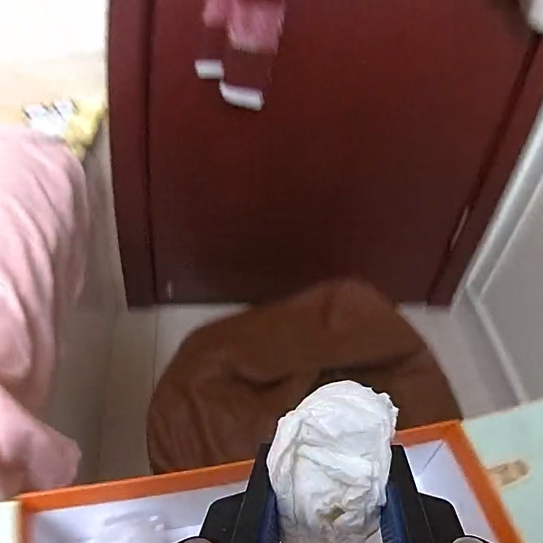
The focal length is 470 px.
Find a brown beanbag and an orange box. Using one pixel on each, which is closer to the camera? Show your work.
Brown beanbag: pixel (299, 357), depth ~ 74.9 cm
Orange box: pixel (487, 487), depth ~ 23.7 cm
Comparison: 23.7 < 74.9
Closer: orange box
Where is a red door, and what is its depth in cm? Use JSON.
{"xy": [330, 96], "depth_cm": 74.7}
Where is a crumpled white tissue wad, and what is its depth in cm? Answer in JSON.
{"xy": [334, 469], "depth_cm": 10.9}
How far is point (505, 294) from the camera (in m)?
1.026
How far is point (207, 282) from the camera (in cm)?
103.0
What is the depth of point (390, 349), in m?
0.780
